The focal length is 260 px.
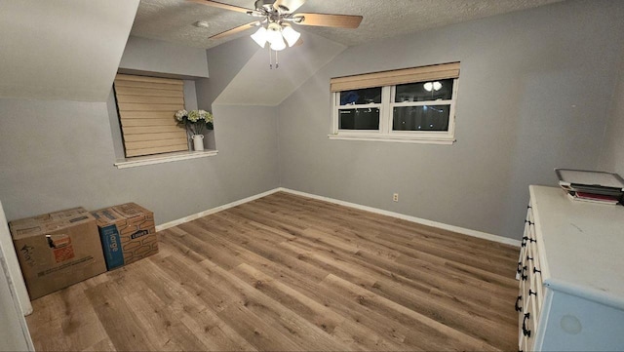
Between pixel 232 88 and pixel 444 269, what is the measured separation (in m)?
3.22

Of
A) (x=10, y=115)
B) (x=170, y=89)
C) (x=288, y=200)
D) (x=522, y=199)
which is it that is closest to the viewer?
(x=10, y=115)

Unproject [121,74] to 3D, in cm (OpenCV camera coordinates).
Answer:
(-226, -120, 305)

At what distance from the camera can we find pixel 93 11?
1647 millimetres

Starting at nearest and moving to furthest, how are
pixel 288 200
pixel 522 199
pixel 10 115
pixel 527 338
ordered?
pixel 527 338 → pixel 10 115 → pixel 522 199 → pixel 288 200

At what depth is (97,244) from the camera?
229 cm

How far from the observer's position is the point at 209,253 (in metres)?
2.66

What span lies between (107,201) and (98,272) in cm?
80

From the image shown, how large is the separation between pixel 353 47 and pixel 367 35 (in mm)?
418

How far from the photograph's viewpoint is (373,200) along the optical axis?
369 cm

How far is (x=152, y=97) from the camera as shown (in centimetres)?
336

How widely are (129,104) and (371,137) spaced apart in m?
3.11

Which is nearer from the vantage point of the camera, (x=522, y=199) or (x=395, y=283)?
(x=395, y=283)

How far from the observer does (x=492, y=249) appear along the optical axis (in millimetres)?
2672

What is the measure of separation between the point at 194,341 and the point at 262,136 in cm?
324

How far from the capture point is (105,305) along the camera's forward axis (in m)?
1.92

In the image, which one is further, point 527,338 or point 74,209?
point 74,209

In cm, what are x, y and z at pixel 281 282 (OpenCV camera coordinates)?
(-26, 91, 220)

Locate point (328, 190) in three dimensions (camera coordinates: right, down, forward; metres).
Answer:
(0.26, 0.24, 4.17)

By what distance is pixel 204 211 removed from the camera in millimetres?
3684

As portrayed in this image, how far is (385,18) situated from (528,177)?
2.10m

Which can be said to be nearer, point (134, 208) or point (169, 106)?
point (134, 208)

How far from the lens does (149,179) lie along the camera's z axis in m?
3.07
